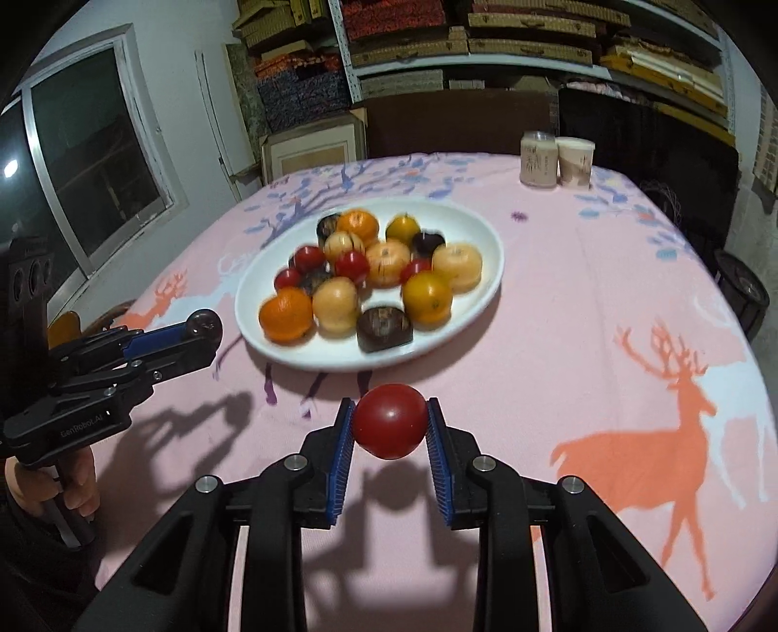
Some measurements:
Turning the picture a quarter turn counterclockwise, is the paper cup @ <576, 152> then below or above the red tomato @ <390, 420>? -> above
Picture this frame reflected across its vertical center line. On which side of the paper cup @ <576, 152>, left or right, does the red tomato @ <390, 420> land? -> right
Would the red tomato @ <390, 420> need a longer hook than the paper cup @ <576, 152> to pull it in to the camera? -> no
